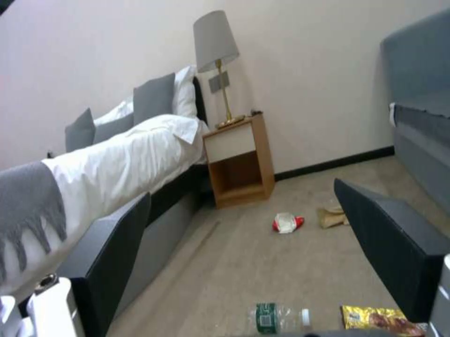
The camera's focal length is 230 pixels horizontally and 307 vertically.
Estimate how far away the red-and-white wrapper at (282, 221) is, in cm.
110.4
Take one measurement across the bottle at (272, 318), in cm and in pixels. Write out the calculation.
Real size ≈ 19.1 cm
Edge pixels: (247, 318), (309, 318)
Size in pixels = 309 - 247 = 62 px
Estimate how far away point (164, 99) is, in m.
1.733
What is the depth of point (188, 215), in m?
1.665
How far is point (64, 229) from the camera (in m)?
0.748
